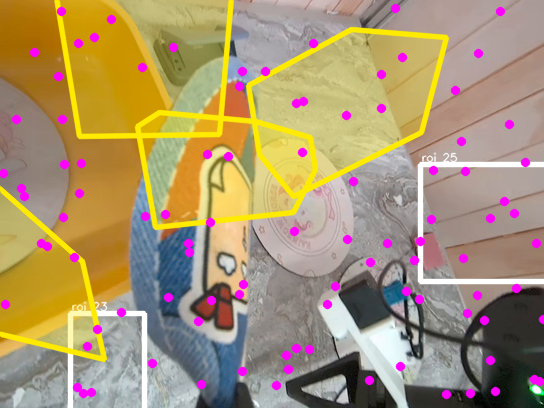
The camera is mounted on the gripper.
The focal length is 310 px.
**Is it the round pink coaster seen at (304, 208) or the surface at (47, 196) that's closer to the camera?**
the surface at (47, 196)

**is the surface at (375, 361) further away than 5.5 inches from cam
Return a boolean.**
true

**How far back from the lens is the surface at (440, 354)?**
19.3 inches

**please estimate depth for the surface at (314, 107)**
19.1 inches

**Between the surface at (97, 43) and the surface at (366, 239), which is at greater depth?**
the surface at (366, 239)

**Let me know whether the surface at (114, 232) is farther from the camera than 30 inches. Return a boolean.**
false

